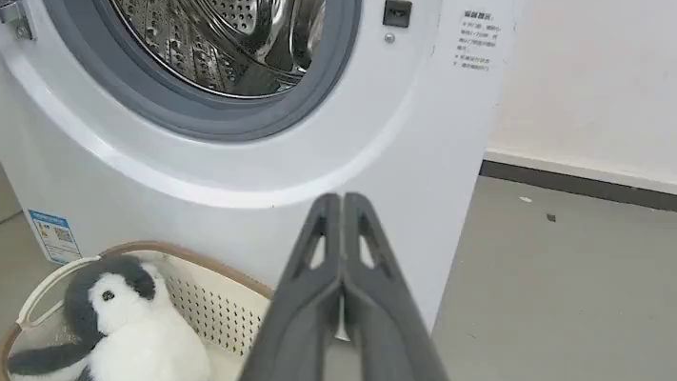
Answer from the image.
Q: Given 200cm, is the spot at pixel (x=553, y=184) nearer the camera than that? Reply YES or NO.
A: YES
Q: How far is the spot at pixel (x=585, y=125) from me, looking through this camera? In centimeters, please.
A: 90.6
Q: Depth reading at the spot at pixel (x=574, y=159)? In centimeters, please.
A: 95.2
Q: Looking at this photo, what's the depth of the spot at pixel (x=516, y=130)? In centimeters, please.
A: 95.0
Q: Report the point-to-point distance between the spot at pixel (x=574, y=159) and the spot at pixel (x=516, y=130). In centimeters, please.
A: 13.3
